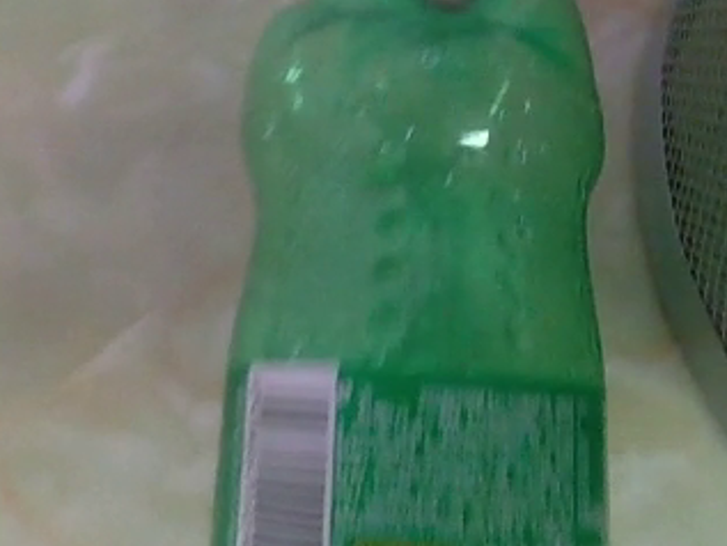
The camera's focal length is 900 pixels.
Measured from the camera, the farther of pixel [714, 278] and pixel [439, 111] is pixel [714, 278].
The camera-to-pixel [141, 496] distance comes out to seventeen centimetres.
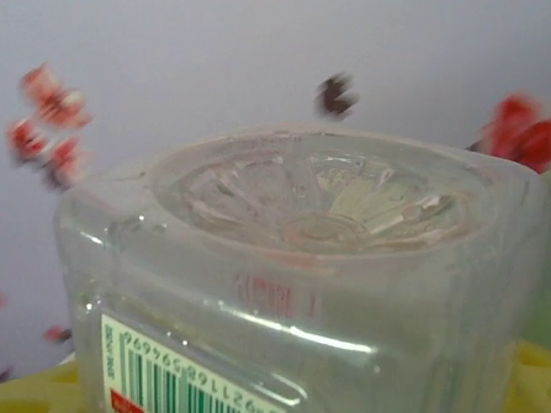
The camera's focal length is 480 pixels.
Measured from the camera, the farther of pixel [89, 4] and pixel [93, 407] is pixel [89, 4].
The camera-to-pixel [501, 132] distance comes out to forty-two centimetres.
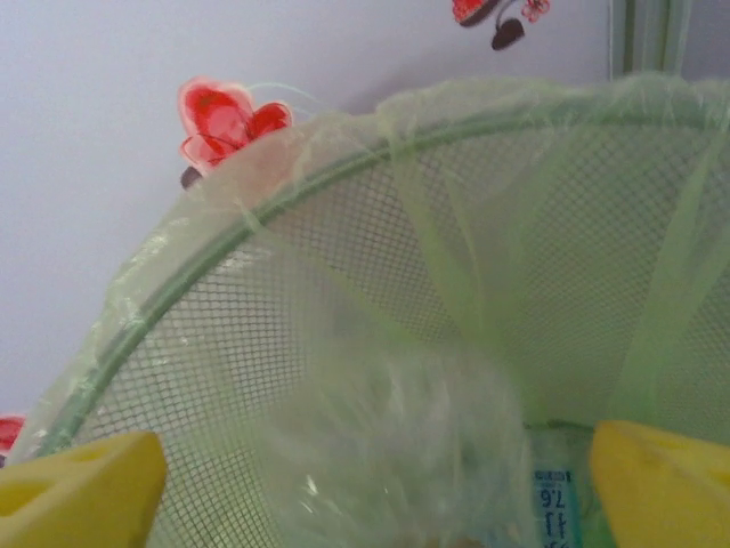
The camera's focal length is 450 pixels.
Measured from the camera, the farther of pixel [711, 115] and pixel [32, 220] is pixel [32, 220].
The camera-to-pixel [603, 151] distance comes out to twelve centimetres.
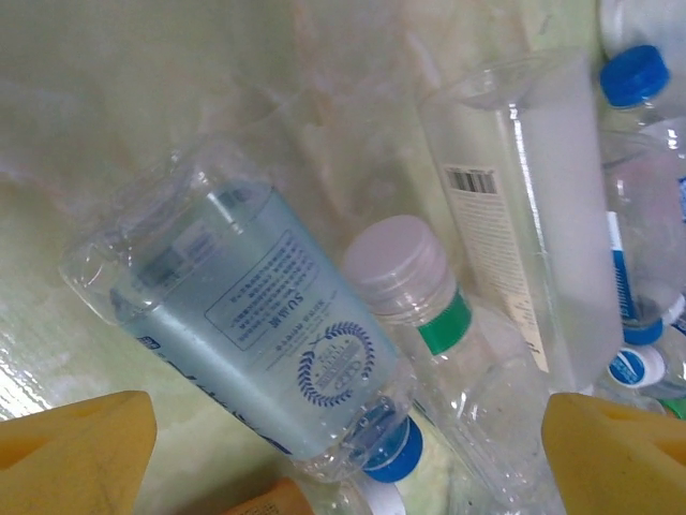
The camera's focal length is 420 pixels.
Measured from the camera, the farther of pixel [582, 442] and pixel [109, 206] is pixel [109, 206].
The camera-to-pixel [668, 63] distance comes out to twenty-four centimetres.
